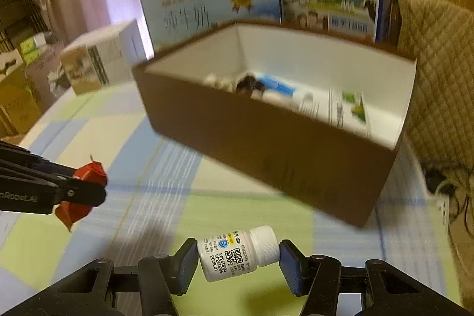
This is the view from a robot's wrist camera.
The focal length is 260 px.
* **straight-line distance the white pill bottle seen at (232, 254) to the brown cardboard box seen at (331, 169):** 13 centimetres
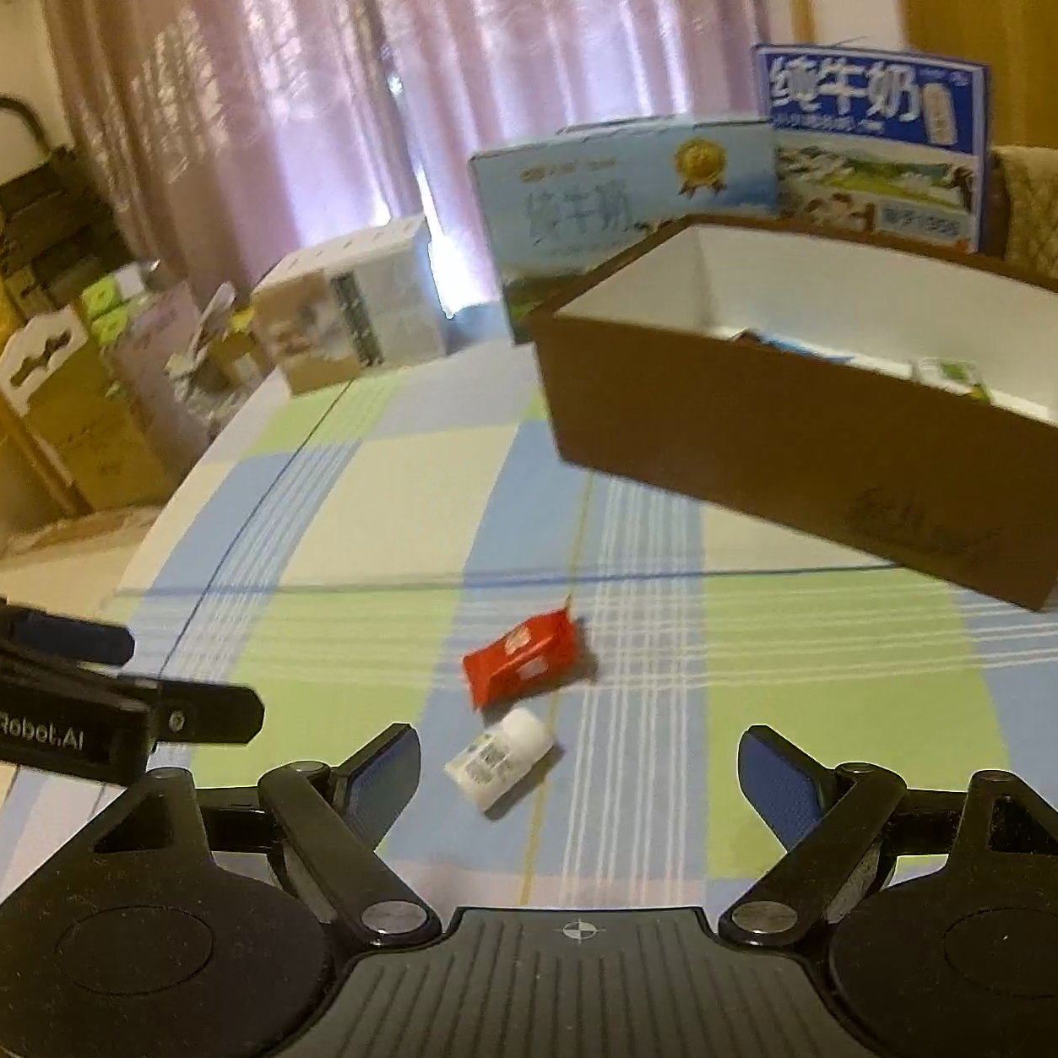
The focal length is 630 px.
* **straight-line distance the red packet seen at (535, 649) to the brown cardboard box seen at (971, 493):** 24 centimetres
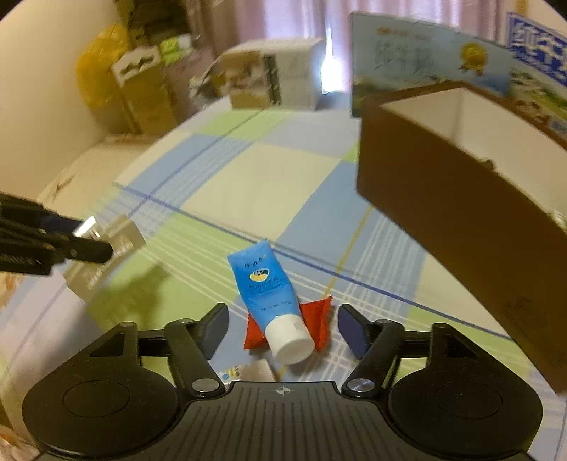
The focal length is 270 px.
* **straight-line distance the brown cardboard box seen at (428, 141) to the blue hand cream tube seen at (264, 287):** 18 centimetres
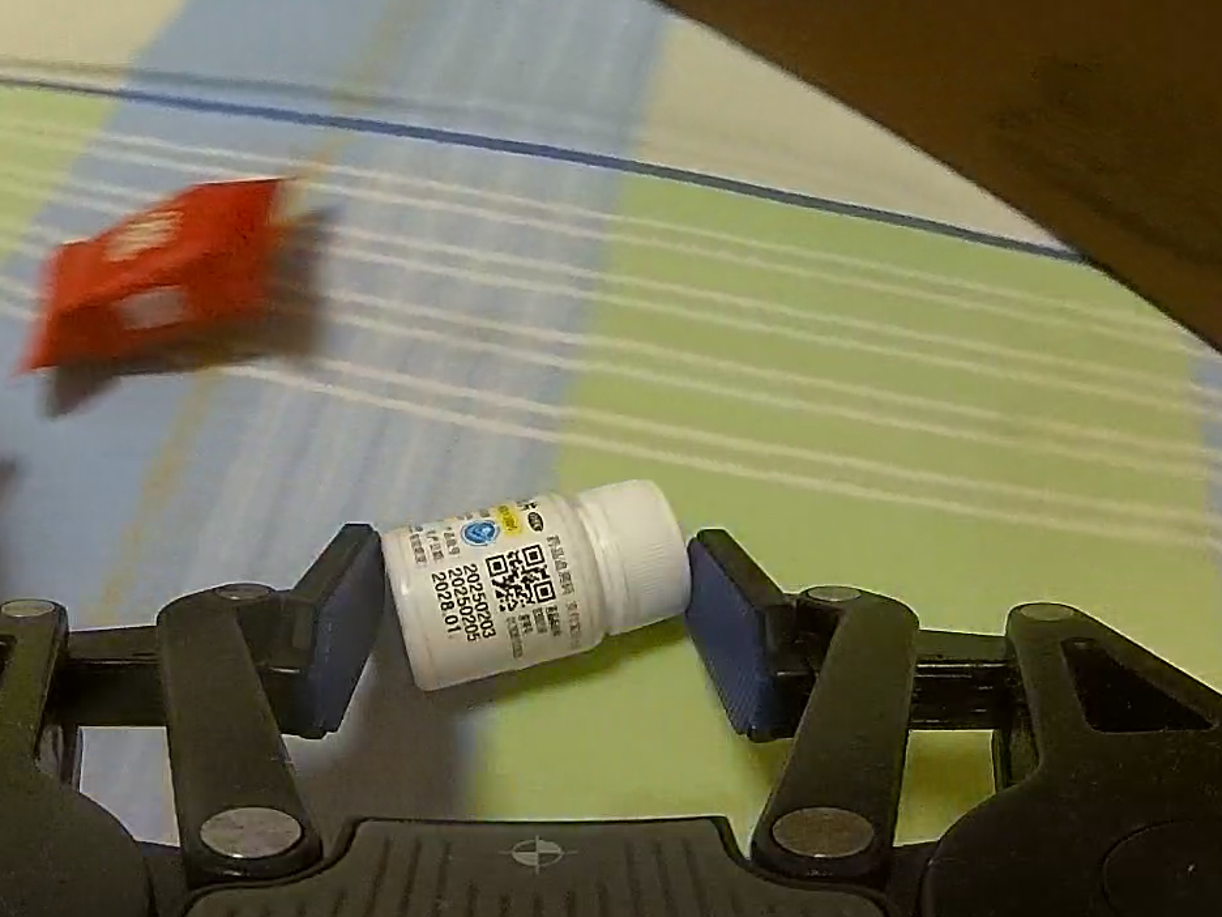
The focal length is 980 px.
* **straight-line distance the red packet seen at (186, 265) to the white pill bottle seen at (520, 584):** 10 centimetres
